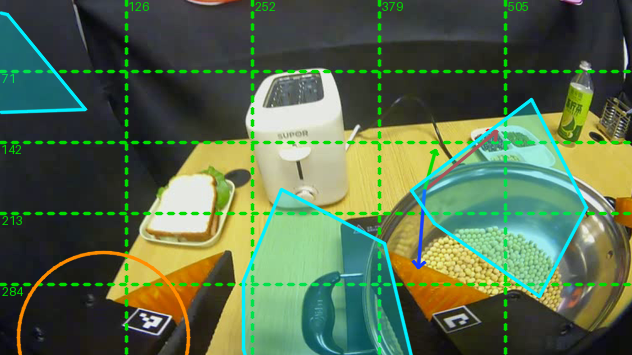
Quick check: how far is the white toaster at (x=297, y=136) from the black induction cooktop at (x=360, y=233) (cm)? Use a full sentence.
In the real scene, the white toaster at (x=297, y=136) and the black induction cooktop at (x=360, y=233) are separated by 13.9 centimeters, point to point.
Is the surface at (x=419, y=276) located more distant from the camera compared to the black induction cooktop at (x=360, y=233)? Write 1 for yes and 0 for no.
0
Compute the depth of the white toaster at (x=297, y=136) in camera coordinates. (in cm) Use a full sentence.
Measured from the camera, the white toaster at (x=297, y=136) is 29.5 centimeters away.
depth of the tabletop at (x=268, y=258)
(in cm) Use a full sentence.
In this image, the depth of the tabletop at (x=268, y=258) is roughly 31.7 centimeters.
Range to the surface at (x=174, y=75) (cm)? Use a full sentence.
From the lens, the surface at (x=174, y=75) is about 51.2 centimeters away.
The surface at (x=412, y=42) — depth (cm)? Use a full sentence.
The surface at (x=412, y=42) lies at roughly 49.4 centimeters from the camera.
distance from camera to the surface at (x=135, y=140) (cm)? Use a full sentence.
From the viewpoint of this photo, the surface at (x=135, y=140) is 58.4 centimeters away.
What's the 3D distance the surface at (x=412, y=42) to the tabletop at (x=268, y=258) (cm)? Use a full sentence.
A string stretched from the surface at (x=412, y=42) to the tabletop at (x=268, y=258) would measure 55.1 centimeters.
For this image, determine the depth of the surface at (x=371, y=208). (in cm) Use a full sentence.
The surface at (x=371, y=208) is at a depth of 37.5 centimeters.
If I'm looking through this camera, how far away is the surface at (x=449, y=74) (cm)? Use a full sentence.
The camera's distance to the surface at (x=449, y=74) comes out to 54.1 centimeters.
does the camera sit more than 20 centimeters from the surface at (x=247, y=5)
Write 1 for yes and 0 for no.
1
